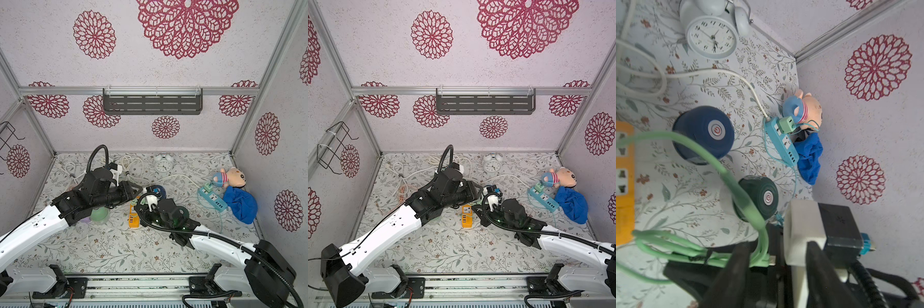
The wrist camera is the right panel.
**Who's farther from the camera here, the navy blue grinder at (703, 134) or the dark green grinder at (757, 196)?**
the dark green grinder

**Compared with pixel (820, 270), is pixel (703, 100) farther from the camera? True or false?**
true

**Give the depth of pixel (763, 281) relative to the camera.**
around 14.7 centimeters

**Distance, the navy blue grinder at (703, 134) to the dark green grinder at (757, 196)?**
around 13.9 centimeters

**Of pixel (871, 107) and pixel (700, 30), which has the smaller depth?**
pixel (700, 30)

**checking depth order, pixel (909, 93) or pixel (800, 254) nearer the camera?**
pixel (800, 254)

